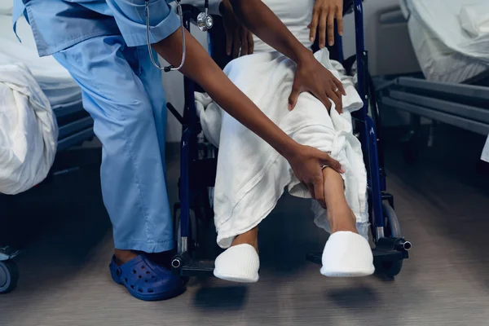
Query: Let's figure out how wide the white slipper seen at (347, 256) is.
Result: 11 centimetres
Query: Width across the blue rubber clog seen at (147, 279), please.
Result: 12 centimetres
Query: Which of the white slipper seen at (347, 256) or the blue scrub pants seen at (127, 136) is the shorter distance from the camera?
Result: the white slipper
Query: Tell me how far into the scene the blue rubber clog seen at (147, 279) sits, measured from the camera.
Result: 214 centimetres
